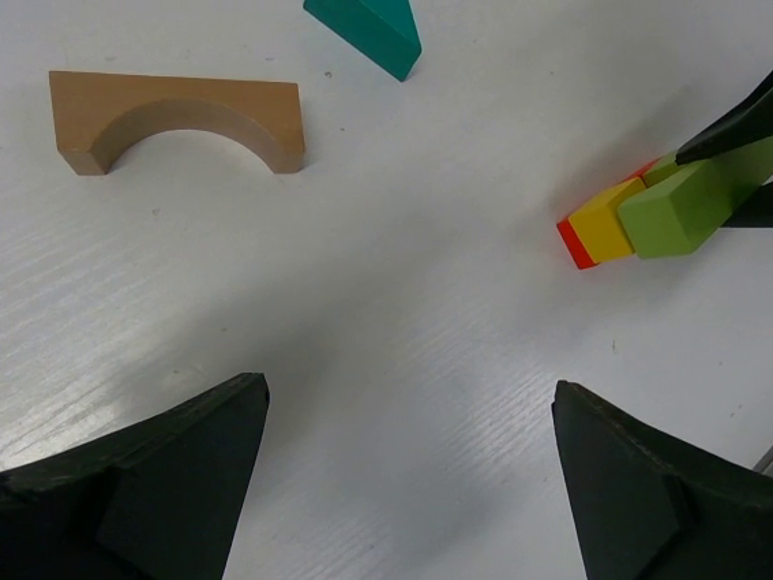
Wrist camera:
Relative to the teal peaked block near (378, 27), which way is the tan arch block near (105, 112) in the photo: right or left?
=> left
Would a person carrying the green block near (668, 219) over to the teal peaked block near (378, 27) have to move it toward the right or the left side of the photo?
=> left
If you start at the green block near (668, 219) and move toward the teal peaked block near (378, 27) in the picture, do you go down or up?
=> up
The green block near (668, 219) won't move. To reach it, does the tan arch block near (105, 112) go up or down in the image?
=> down
